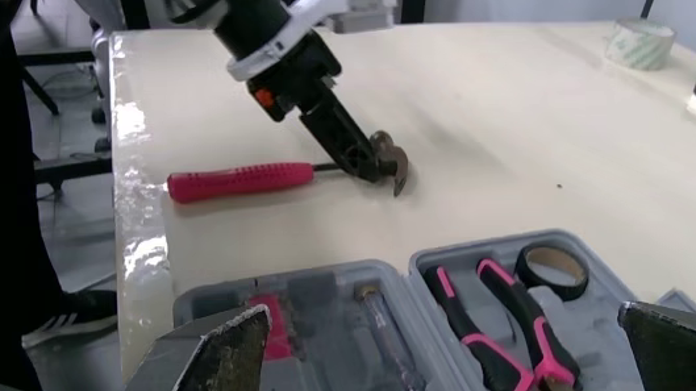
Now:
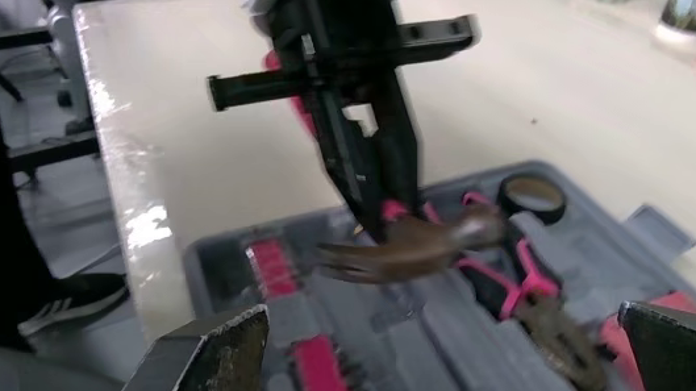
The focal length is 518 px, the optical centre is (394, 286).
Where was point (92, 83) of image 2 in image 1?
[116, 111]
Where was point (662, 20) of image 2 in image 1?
[695, 92]
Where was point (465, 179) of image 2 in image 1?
[482, 245]
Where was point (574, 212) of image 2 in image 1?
[595, 290]
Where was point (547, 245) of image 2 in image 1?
[566, 325]
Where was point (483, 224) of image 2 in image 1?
moved
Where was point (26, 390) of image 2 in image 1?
out of view
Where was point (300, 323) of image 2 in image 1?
out of view
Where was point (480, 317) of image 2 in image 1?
out of view
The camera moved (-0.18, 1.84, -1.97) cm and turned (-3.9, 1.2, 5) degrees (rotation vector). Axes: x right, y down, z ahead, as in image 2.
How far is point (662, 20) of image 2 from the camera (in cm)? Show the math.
In image 1: (695, 92)
Lens distortion: small
Without the rotation = (695, 92) rotated by (3.9, -1.2, -5) degrees = (670, 27)
Shift in x = 670 - 662 = 8 px, too small to triangulate
Estimated depth: about 59.0 cm
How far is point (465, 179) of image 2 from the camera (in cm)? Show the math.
In image 1: (482, 245)
Lens distortion: small
Without the rotation = (482, 245) rotated by (3.9, -1.2, -5) degrees = (466, 202)
Shift in y = 202 - 179 = 23 px
Pixels from centre = 202 - 286 = -84 px
Depth = (focal length * move down - pixels from centre * move ahead) / shift = (518 * 1.84 - (-84) * (-1.97)) / 23 = (953.12 - 165.48) / 23 = 787.64 / 23 = 34.2 cm
